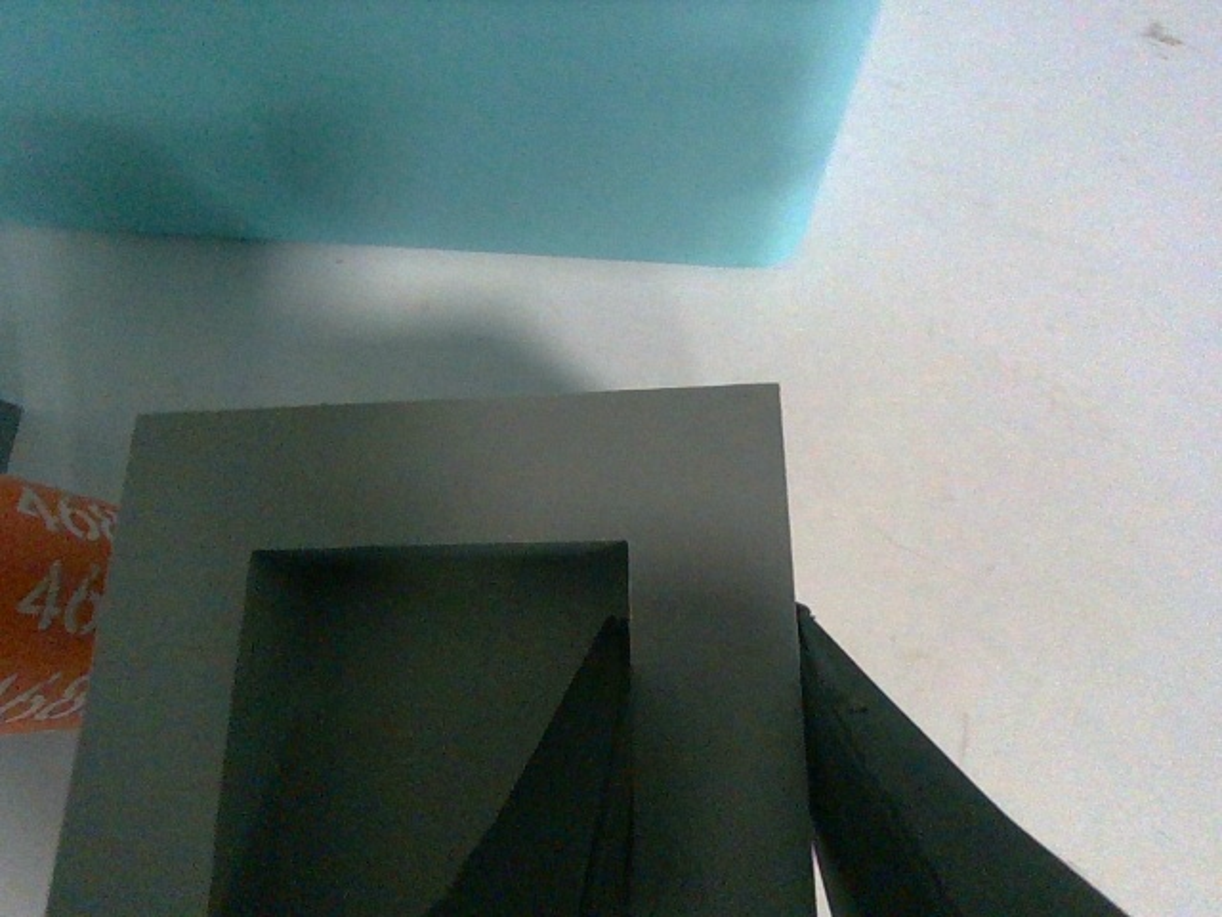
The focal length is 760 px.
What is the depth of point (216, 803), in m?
0.088
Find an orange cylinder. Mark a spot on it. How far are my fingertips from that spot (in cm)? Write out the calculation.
Where the fingertips would meet: pixel (671, 638), depth ≈ 10.0 cm
Orange cylinder: pixel (58, 535), depth ≈ 13.5 cm
Forward = object depth - fingertip depth = 13.5 - 10.0 = 3.5 cm
Right of the fingertips ≈ -10.7 cm
Down from the fingertips ≈ -1.0 cm
Distance = sqrt(forward^2 + right^2 + down^2) = sqrt(3.5^2 + (-10.7)^2 + (-1.0)^2) = 11.3 cm
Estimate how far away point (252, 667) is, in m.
0.095
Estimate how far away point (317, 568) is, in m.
0.105
